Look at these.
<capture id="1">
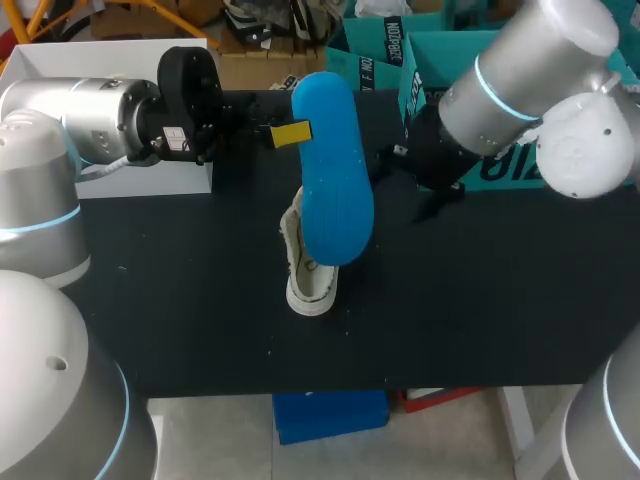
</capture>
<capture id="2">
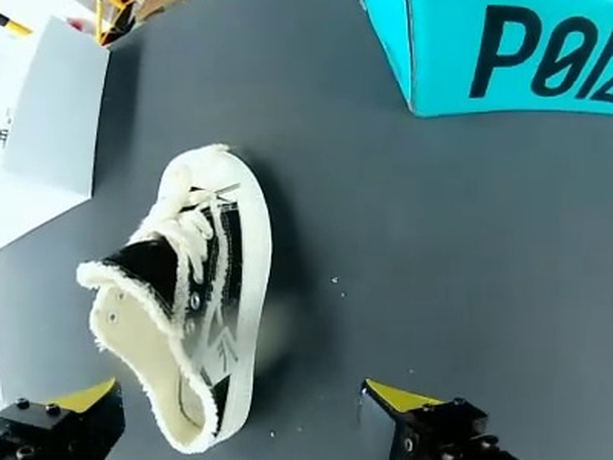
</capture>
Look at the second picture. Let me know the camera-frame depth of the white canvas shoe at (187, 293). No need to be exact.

Around 7 inches.

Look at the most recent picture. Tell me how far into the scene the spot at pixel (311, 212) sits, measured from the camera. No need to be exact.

Its depth is about 11 inches.

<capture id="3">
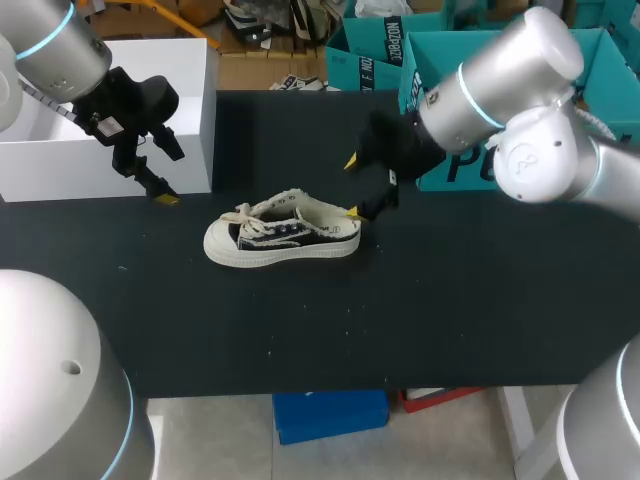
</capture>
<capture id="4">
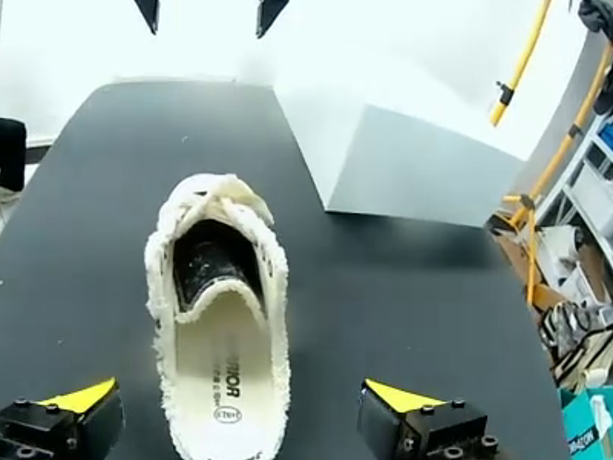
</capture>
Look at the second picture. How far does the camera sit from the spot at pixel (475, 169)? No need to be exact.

Approximately 9 inches.

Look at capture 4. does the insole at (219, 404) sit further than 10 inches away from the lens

No.

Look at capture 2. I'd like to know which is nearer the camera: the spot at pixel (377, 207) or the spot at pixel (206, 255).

The nearer one is the spot at pixel (206, 255).

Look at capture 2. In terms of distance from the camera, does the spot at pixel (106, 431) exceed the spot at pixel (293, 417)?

No.

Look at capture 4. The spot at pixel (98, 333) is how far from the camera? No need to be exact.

Looks like 8 inches.

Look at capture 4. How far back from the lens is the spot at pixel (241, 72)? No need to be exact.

Close to 54 inches.

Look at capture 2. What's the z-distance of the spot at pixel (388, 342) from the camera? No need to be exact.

Its depth is about 9 inches.

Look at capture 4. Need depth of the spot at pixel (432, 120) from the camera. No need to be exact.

It's about 13 inches away.

